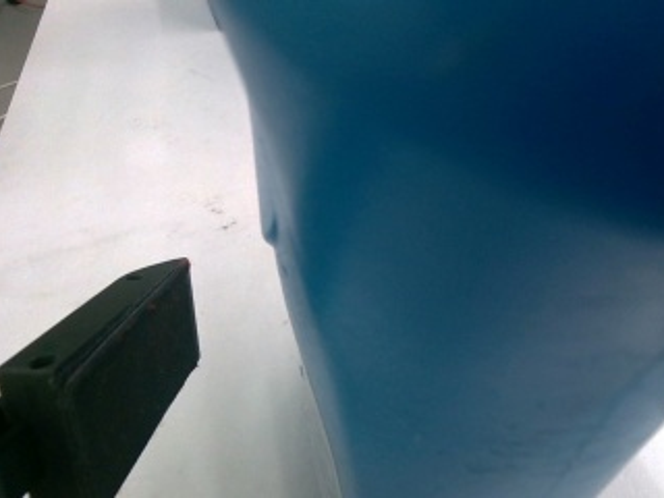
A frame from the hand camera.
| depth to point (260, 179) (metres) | 0.253 |
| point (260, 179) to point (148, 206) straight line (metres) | 0.059 |
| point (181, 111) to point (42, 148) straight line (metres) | 0.081 |
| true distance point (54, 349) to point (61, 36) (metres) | 0.402 |
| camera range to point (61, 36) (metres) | 0.373 |
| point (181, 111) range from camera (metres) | 0.298 |
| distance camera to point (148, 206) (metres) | 0.238 |
